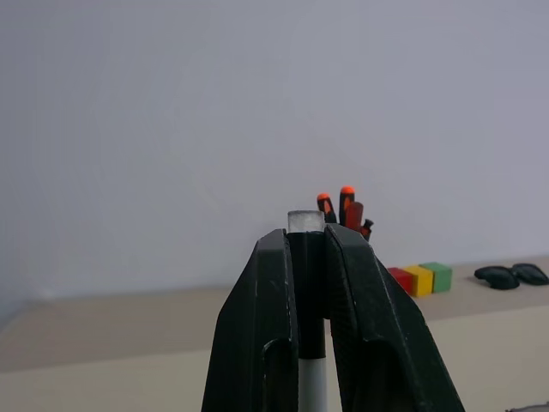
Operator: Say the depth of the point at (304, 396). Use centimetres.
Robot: 9.3 centimetres
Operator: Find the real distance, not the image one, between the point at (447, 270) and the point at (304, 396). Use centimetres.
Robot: 56.5 centimetres
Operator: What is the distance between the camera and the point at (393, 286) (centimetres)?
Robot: 6.9 centimetres
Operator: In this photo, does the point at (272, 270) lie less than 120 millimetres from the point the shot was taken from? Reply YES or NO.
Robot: YES
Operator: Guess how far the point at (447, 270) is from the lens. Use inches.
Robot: 22.7 inches
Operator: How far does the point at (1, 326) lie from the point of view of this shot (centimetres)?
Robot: 52.0 centimetres
